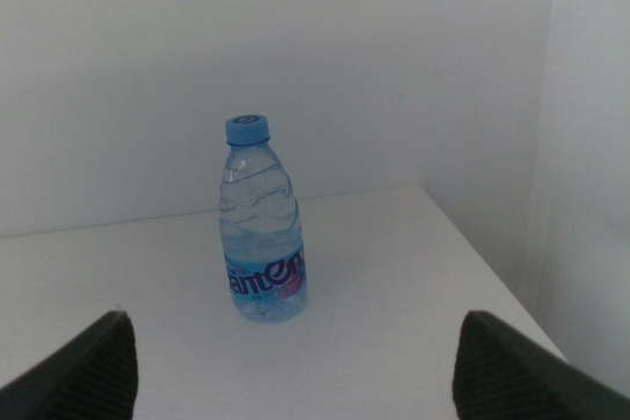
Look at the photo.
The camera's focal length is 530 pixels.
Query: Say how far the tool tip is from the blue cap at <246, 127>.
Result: 27.2 centimeters.
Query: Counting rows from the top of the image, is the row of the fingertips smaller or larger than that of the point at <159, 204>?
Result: Larger.
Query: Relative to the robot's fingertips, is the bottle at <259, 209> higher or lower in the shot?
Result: Higher.
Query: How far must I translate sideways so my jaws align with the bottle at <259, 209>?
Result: 1.4 centimeters left.
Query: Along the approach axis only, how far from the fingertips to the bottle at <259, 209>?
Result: 26.7 centimeters.
